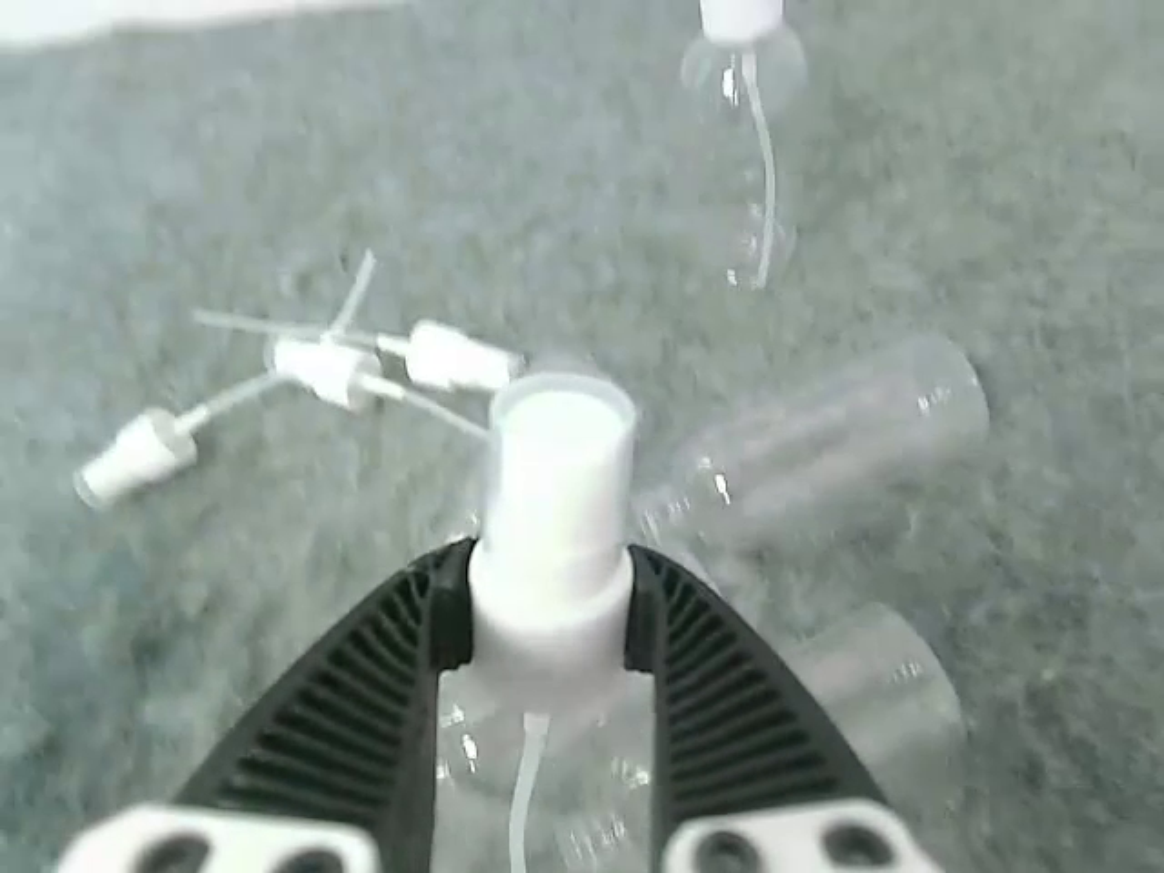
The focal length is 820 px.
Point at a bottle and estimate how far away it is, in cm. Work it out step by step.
Location: (786, 471)
Opposite edges: (645, 526), (982, 394)
Size in pixels = √((982 − 645)² + (526 − 394)²) = 362 px
Actual size ≈ 11.6 cm
Depth = focal length × actual size ÷ size in pixels = 820 × 11.6 ÷ 362 = 26.3 cm
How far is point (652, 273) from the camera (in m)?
0.319
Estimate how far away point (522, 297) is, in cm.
32.6
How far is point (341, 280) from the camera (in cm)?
34.6
